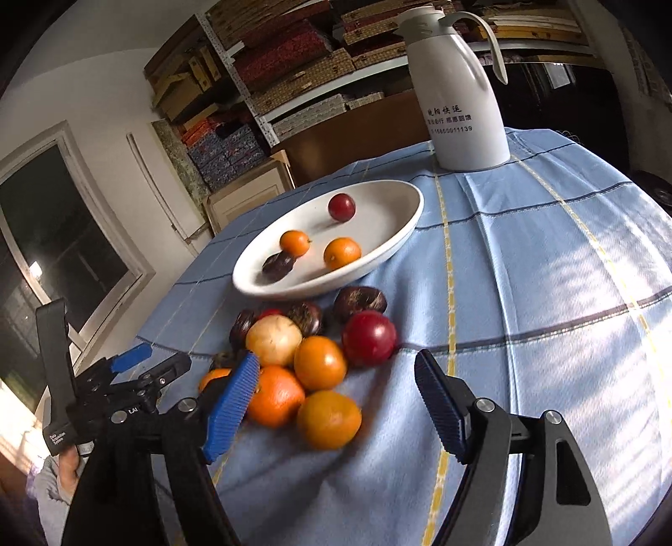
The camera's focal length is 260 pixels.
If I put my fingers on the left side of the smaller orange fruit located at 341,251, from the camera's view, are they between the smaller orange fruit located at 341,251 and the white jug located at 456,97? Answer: no
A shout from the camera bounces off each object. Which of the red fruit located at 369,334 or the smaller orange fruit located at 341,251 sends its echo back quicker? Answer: the red fruit
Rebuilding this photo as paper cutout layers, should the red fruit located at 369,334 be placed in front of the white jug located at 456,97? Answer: yes
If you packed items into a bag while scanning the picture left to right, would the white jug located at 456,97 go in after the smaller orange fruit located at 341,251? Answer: yes
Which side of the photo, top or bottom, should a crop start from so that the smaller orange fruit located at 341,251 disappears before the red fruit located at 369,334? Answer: top
